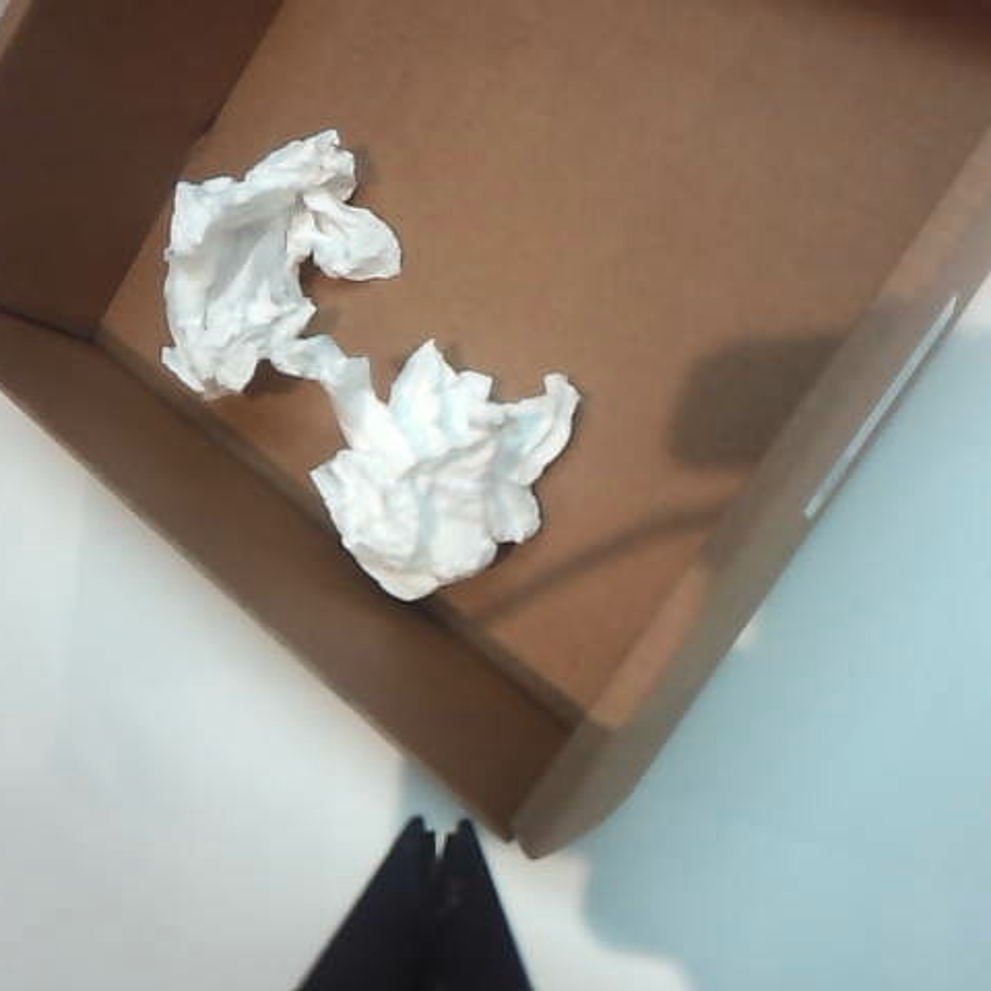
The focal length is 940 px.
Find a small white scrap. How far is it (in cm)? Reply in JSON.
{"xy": [244, 232], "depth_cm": 22.3}
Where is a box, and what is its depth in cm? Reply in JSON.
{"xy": [721, 211], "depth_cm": 20.4}
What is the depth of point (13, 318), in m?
0.24
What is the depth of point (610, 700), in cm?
14.0
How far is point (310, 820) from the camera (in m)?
0.23
